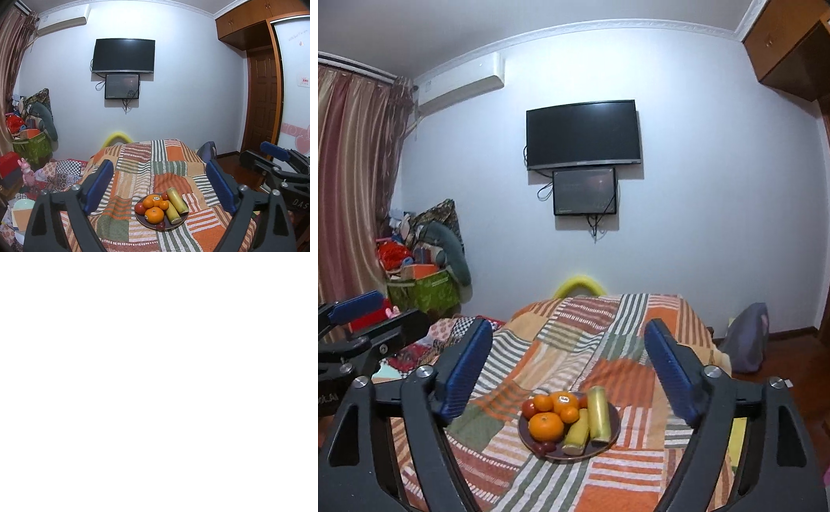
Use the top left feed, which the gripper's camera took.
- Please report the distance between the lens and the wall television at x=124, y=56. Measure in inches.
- The z-distance from the camera to the wall television at x=124, y=56 is 50.2 inches.
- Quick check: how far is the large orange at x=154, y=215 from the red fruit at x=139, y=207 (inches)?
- The straight-line distance between the large orange at x=154, y=215 and the red fruit at x=139, y=207 is 2.4 inches.
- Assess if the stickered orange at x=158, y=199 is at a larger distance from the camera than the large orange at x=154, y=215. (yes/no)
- Yes
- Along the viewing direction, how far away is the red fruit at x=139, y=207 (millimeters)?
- Seen from the camera, the red fruit at x=139, y=207 lies at a depth of 367 millimeters.
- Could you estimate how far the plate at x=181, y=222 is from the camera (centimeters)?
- The range from the camera to the plate at x=181, y=222 is 31.9 centimeters.
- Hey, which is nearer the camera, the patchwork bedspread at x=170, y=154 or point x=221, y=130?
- In the comparison between the patchwork bedspread at x=170, y=154 and point x=221, y=130, the closer to the camera is the patchwork bedspread at x=170, y=154.
